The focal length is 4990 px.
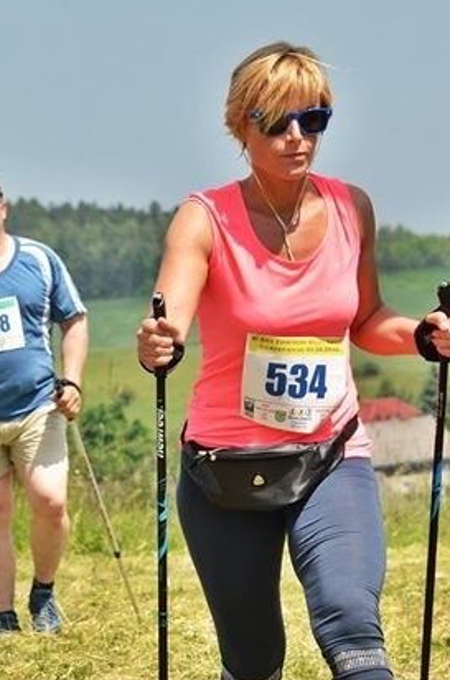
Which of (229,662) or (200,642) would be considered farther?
(200,642)

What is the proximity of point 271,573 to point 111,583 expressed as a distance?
537 inches

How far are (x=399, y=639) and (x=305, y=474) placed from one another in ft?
32.1

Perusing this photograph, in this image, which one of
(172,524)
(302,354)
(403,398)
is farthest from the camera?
(403,398)

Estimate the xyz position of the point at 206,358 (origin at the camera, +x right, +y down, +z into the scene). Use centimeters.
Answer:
(-5, 5, 1276)

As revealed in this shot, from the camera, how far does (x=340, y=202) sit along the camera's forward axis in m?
13.0

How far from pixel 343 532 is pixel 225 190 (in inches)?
37.9

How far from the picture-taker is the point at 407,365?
45.0 metres

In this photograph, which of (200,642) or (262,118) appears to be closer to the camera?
(262,118)

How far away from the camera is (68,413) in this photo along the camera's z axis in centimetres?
2250

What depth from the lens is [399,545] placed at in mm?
29823

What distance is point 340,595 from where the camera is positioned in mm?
12423

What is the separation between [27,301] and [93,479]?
2.32m

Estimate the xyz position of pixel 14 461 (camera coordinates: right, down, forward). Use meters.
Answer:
(-0.97, 0.56, 22.98)

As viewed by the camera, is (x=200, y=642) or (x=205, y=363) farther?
(x=200, y=642)

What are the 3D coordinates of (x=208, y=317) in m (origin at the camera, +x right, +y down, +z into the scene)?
(-0.04, -0.06, 12.75)

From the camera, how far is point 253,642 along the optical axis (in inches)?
509

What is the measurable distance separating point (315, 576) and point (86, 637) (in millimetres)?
10279

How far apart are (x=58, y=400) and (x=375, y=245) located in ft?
30.9

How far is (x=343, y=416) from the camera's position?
12790mm

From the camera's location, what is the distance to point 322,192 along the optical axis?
12929mm

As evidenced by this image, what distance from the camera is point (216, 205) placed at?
41.7 feet

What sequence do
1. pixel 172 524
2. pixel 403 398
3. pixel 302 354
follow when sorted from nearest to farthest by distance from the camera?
pixel 302 354 < pixel 172 524 < pixel 403 398
